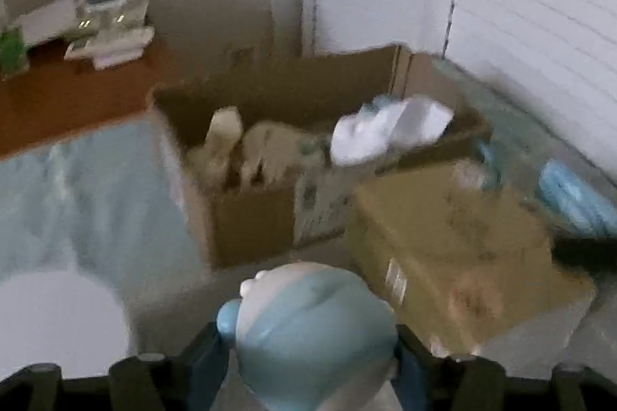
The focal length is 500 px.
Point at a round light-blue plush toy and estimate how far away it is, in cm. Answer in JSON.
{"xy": [312, 335], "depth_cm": 11.8}
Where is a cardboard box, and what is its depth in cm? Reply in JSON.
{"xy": [462, 266], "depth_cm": 24.9}
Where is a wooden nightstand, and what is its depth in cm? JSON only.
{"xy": [65, 98], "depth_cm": 59.5}
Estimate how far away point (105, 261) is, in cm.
32.2
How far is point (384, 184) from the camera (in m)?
0.30
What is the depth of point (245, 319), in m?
0.13
